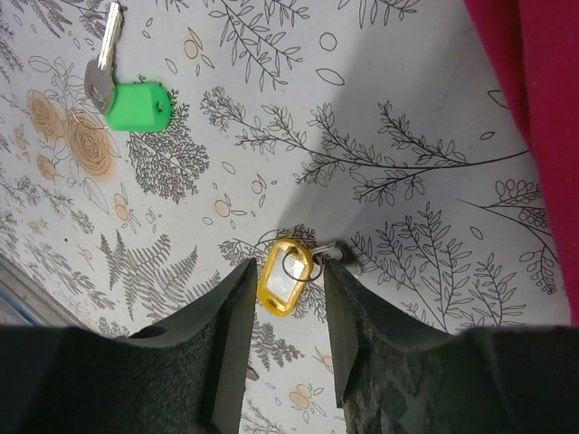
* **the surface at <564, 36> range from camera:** 78 mm.
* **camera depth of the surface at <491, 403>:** 31 mm.
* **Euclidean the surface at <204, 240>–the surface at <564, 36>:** 163 mm.
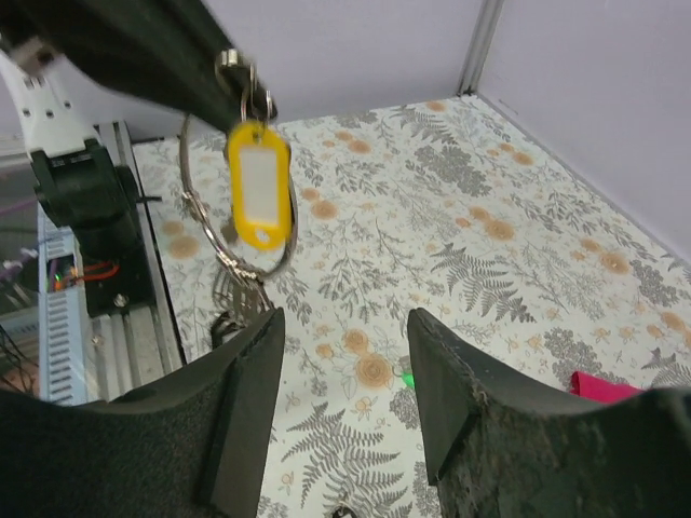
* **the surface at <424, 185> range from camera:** 689 mm.
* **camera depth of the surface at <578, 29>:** 712 mm.
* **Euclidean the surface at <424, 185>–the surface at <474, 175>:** 100 mm.
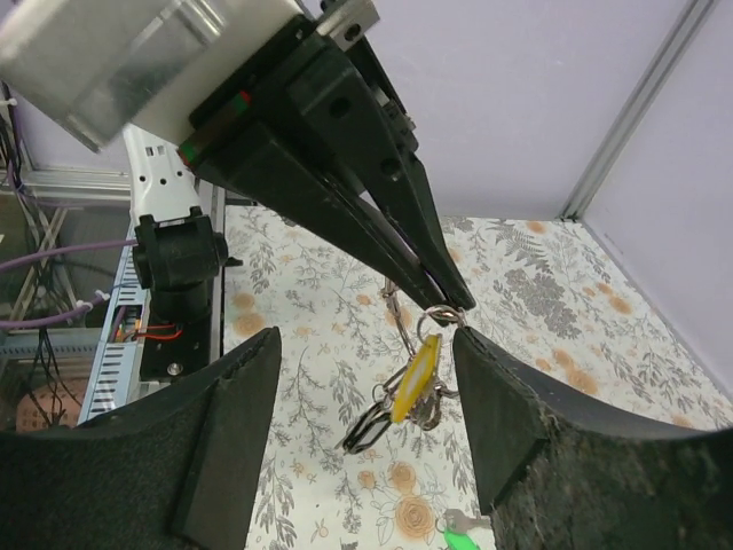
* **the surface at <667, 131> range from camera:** 771 mm.
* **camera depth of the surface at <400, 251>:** 183 mm.
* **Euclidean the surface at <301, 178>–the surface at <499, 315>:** 571 mm.
